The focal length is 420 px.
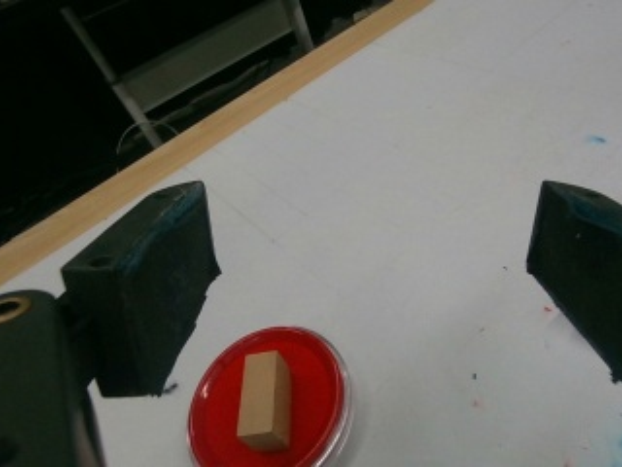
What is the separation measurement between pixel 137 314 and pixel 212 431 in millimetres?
148

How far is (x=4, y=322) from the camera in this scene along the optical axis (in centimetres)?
6.7

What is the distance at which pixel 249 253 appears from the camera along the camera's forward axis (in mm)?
292

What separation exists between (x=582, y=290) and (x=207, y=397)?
7.14 inches

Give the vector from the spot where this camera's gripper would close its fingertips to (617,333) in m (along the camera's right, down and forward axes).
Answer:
(0.043, 0.024, -0.032)

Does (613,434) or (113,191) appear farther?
(113,191)

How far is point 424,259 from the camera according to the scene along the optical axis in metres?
0.243

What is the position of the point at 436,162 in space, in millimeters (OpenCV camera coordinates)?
(90, -51, 296)

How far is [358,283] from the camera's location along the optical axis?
247mm

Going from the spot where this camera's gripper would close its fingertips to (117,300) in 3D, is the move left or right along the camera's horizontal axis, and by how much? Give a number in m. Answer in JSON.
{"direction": "left", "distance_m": 0.046}

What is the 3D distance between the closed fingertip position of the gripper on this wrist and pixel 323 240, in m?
0.172

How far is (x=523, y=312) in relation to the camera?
20.2cm

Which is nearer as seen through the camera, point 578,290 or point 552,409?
point 578,290

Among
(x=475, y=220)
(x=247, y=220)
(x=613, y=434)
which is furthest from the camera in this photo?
(x=247, y=220)

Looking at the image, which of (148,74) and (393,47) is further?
(148,74)

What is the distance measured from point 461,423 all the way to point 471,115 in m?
0.232

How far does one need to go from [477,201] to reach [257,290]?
0.491 feet

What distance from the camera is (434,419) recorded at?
0.184 meters

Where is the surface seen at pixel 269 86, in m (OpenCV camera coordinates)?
(-0.047, -0.170, 0.496)

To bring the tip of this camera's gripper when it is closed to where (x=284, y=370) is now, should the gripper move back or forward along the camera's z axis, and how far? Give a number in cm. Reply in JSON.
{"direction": "forward", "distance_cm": 8.7}

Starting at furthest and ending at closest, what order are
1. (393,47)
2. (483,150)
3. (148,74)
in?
(148,74) > (393,47) > (483,150)

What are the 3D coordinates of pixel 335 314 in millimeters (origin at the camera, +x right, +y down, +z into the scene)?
(14, 45, 238)

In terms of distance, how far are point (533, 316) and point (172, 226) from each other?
0.182 metres

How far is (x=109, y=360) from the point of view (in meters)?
0.076

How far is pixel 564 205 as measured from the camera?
0.089 m

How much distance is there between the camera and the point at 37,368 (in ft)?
0.191

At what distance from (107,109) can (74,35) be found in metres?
0.252
